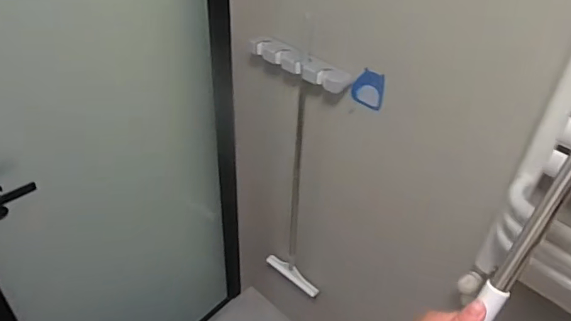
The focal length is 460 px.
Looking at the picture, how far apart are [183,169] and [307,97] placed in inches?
18.78

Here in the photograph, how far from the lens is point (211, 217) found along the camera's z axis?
1584mm

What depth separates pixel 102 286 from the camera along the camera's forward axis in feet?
4.588

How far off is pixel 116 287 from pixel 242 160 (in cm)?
55.6

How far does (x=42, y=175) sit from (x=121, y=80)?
11.39 inches

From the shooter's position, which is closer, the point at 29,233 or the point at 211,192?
the point at 29,233

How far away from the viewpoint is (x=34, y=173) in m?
1.027

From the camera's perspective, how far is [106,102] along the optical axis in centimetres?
113.2

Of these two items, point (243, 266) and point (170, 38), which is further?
point (243, 266)

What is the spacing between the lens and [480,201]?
1410mm

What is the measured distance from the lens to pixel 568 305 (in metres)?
0.846

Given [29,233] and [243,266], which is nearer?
[29,233]

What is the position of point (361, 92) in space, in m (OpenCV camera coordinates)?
(0.176, -0.157, 1.066)

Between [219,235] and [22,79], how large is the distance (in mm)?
894

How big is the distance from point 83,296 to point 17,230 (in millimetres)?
381

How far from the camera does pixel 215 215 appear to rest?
1586 mm

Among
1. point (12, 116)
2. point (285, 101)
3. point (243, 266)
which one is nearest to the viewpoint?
point (12, 116)

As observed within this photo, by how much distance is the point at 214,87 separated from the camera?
1.264 meters

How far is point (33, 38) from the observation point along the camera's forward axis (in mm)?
900

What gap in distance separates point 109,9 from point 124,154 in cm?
38.4

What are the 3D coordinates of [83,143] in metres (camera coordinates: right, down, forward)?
(-0.490, -0.040, 1.122)

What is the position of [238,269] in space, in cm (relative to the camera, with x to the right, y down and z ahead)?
(-18.1, 41.3, 176.1)

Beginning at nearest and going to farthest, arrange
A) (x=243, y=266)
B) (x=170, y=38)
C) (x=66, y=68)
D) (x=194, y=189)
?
(x=66, y=68) → (x=170, y=38) → (x=194, y=189) → (x=243, y=266)
